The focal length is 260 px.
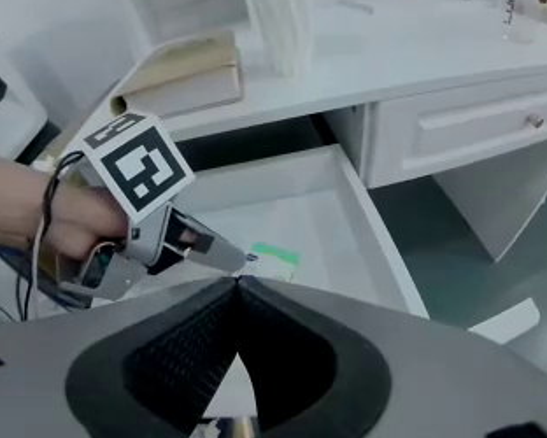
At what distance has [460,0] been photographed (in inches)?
19.86

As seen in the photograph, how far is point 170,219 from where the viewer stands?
0.22 metres

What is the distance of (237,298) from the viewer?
0.11 m

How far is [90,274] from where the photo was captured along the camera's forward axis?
0.20 meters

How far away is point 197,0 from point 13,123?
2.054 feet

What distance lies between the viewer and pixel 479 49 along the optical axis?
292 millimetres

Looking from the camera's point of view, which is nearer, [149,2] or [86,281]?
[86,281]

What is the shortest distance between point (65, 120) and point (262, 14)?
0.97 meters

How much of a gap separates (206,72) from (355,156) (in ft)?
0.81

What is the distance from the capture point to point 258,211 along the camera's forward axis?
436mm

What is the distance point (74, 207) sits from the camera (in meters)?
0.18

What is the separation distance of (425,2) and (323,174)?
591mm

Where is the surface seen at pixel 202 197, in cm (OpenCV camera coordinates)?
(-11.4, -3.3, 42.0)

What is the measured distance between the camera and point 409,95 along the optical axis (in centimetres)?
26.9

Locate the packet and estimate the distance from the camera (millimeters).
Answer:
(279, 261), 371 millimeters

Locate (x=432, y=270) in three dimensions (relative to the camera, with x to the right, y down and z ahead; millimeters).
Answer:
(554, 201, 903)

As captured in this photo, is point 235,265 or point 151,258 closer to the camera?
point 151,258
